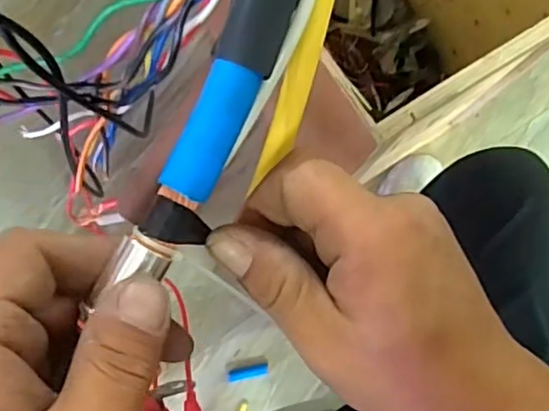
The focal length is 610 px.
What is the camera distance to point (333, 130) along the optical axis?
0.66 meters

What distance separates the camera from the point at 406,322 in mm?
185

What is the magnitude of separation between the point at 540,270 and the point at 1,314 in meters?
0.39

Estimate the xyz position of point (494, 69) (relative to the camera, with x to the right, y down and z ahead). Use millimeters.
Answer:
(195, -117, 541)

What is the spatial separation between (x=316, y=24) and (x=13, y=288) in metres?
0.12

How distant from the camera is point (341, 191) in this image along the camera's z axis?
19.4 centimetres

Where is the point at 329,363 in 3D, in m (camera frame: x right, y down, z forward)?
(0.019, 0.054, 0.200)

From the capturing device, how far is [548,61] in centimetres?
104.2

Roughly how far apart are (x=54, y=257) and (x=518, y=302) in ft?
1.16

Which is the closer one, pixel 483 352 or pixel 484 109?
pixel 483 352

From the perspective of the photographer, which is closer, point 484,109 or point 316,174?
point 316,174

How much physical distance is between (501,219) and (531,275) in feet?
0.16

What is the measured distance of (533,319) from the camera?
426mm

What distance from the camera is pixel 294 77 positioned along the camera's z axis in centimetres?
21.3

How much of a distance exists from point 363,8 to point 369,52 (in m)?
0.07

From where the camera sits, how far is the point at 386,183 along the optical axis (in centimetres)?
100.9

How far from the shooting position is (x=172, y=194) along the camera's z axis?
192mm

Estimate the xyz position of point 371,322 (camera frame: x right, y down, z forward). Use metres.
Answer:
(0.031, 0.037, 0.187)

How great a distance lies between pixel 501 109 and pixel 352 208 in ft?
3.06

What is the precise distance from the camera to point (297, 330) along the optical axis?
0.20 metres
